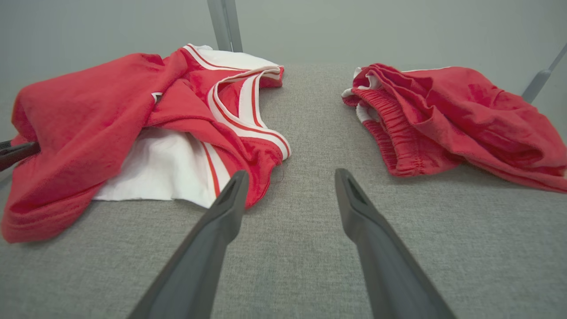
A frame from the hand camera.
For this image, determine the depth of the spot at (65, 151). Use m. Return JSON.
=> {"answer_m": 0.163}
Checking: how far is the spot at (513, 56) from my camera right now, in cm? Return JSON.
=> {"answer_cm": 60.5}
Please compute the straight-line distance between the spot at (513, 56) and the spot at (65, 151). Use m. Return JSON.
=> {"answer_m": 1.002}
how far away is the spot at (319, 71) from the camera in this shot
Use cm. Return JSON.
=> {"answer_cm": 33.5}
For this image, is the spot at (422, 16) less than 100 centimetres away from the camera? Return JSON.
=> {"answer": true}
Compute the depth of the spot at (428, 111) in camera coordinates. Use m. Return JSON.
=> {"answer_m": 0.135}
